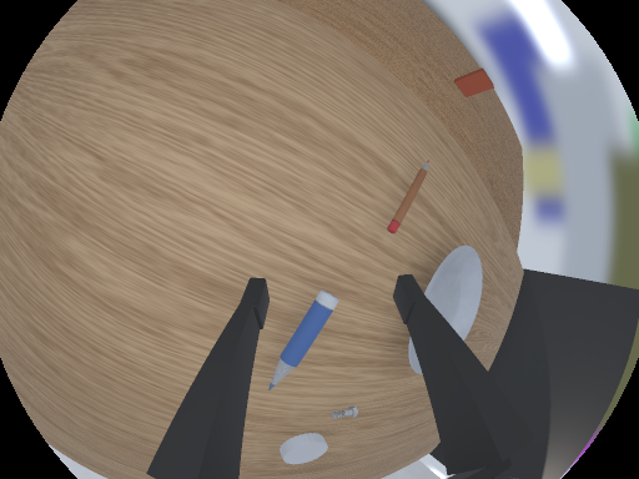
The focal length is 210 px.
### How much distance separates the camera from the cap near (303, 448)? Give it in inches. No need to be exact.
about 6 inches

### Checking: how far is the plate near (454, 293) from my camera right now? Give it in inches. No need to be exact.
about 9 inches

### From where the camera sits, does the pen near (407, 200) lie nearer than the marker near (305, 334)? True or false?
false

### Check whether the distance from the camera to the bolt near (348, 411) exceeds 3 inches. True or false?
true

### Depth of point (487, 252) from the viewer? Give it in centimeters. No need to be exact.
about 28 centimeters

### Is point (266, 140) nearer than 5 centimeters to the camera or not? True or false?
false

